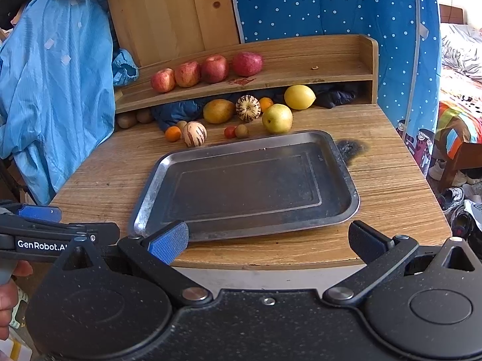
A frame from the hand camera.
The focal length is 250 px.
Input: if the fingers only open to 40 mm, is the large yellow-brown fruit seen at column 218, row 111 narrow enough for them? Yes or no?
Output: No.
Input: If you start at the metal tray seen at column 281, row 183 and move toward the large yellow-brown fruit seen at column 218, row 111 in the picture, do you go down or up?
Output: Up.
